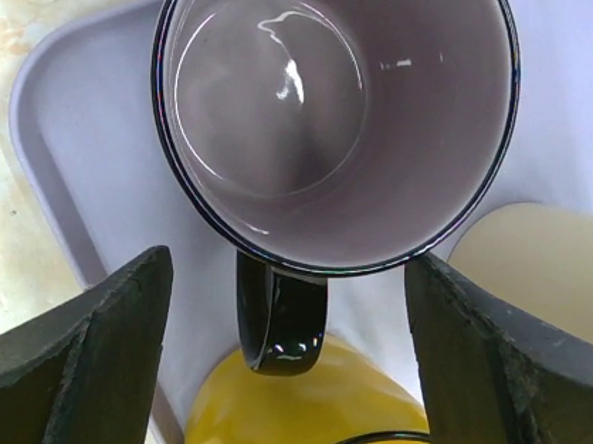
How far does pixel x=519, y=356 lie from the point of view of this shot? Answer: roughly 80 millimetres
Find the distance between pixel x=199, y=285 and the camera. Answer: roughly 211 millimetres
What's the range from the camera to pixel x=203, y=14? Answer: roughly 181 millimetres
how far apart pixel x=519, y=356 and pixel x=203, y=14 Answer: roughly 148 millimetres
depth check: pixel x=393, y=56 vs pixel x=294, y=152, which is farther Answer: pixel x=294, y=152
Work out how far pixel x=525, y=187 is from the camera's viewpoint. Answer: roughly 243 millimetres
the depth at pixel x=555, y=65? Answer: roughly 237 millimetres
